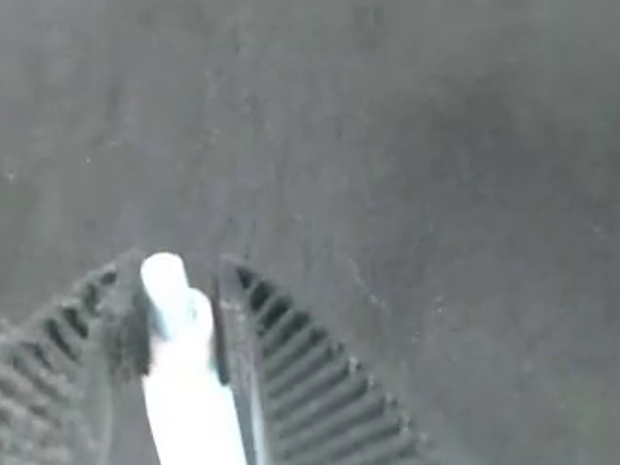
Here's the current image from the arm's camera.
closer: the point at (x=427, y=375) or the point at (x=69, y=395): The point at (x=69, y=395)
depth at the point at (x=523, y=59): 20 cm
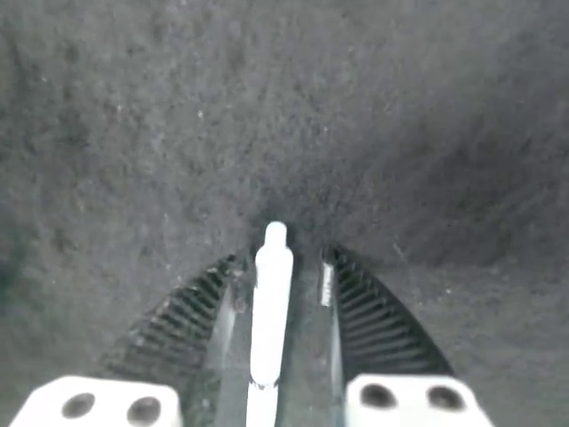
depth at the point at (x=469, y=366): 14 cm
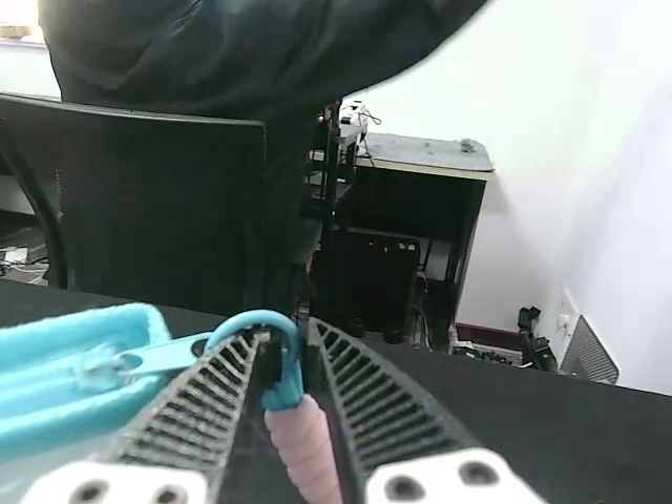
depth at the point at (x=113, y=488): 7 cm
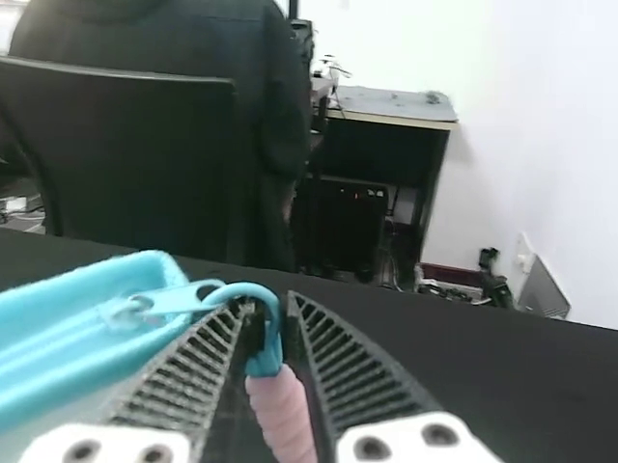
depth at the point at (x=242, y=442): 28 cm
